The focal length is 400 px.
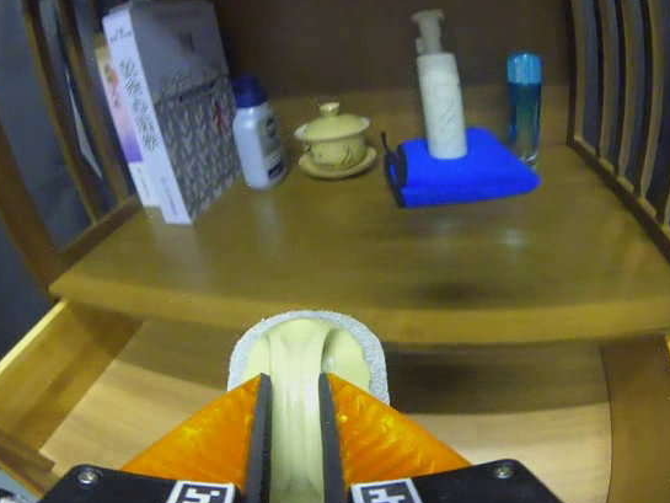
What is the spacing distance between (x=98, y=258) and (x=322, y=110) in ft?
0.972

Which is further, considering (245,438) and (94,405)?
(94,405)

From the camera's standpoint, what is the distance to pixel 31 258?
290 millimetres

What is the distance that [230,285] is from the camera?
298 millimetres

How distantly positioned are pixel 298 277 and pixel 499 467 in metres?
0.238

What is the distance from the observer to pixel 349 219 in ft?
1.187

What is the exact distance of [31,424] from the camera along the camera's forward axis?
265 millimetres

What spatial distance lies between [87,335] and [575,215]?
1.571 ft

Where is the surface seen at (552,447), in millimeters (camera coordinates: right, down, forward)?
(174, 180, 246)

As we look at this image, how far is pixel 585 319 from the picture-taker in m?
0.216

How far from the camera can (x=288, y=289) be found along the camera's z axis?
288mm

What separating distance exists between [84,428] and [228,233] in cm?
27.1

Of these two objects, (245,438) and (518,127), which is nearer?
(245,438)

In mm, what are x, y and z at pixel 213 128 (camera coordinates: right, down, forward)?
(-136, -157, 418)

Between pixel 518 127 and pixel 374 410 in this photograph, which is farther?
pixel 518 127

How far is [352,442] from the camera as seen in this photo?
10.1 cm

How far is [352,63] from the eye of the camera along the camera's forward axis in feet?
1.492

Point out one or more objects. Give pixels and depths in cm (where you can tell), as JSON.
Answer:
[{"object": "open wooden drawer", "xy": [35, 379], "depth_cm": 27.7}, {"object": "patterned box", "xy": [171, 108], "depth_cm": 34.0}, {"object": "glossy wooden countertop", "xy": [380, 262], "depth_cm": 30.2}, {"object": "gritty white tray", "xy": [305, 357]}, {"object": "pump bottle", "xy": [441, 90], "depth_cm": 37.9}]
